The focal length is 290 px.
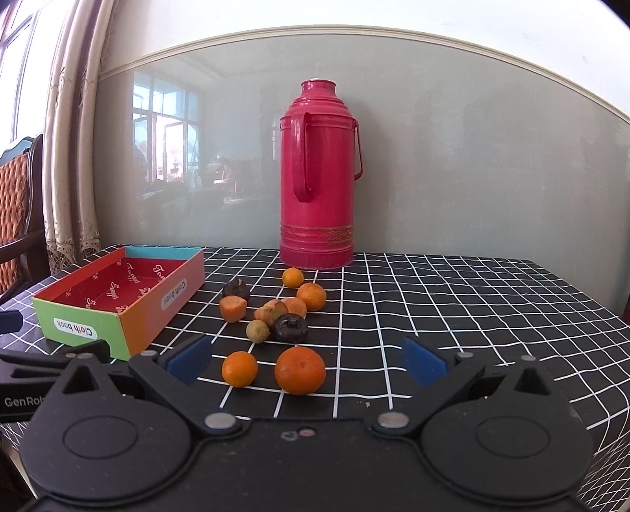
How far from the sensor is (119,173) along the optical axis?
67.4cm

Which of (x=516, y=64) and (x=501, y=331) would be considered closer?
(x=501, y=331)

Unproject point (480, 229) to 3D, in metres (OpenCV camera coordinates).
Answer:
(0.415, -0.093, 0.615)

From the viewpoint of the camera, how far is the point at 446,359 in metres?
0.090

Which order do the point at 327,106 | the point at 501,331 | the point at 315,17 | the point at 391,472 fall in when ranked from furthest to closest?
the point at 315,17 → the point at 327,106 → the point at 501,331 → the point at 391,472

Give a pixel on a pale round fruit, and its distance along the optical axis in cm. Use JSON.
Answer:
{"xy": [257, 331], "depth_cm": 29.5}

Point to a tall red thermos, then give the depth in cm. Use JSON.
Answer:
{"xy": [317, 173], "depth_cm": 48.1}

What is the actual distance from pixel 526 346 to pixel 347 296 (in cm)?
26.0

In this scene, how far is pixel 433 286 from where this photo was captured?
457mm

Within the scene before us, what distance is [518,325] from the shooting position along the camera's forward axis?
31.9 cm

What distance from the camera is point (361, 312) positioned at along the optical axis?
37.7cm

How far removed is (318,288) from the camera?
37.6 cm

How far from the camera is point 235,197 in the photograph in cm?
66.4

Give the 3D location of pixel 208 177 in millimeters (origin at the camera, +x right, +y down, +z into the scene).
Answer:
(-240, -216, 657)

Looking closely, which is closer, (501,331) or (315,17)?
(501,331)

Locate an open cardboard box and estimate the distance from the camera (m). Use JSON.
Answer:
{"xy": [130, 331], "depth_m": 0.247}

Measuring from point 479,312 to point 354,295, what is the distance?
0.189 meters

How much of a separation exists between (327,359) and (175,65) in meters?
0.777

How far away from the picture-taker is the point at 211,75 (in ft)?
1.906

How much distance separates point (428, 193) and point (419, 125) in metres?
0.158
